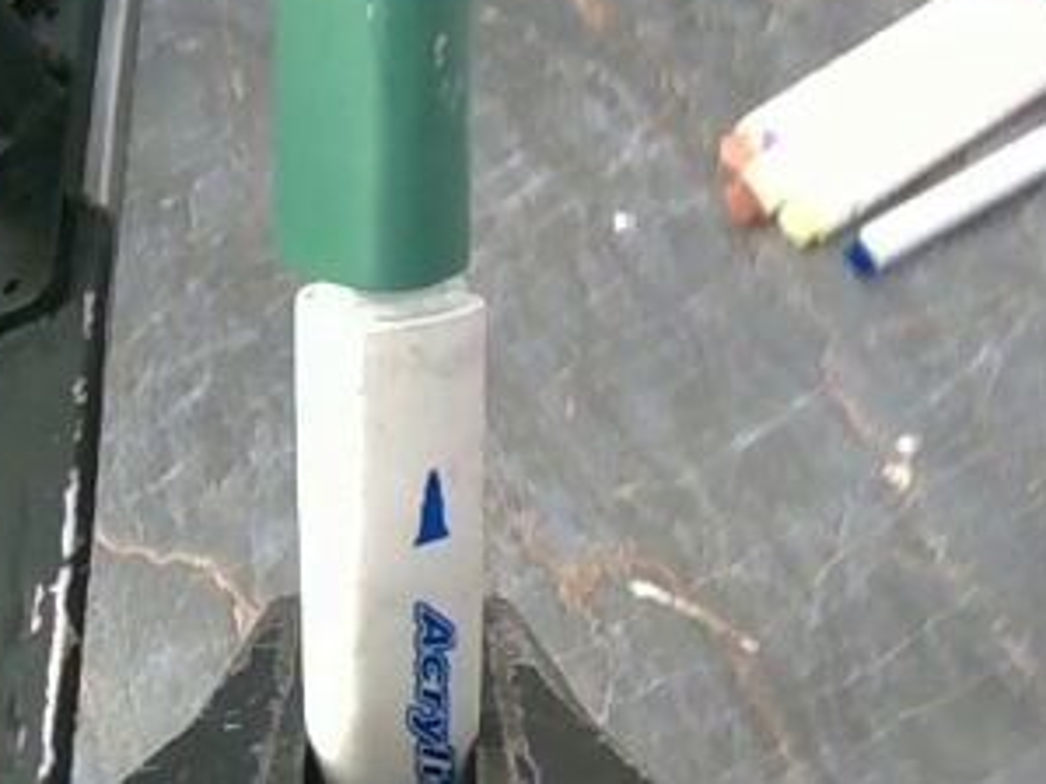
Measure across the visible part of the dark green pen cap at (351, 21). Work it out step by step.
Real size ≈ 1.2 cm
Opposite edges: (279, 21), (471, 23)
Size in the image = √((471 − 279)² + (23 − 21)²) = 192 px
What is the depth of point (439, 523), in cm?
10.2
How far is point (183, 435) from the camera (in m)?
0.42
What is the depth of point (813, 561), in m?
0.32
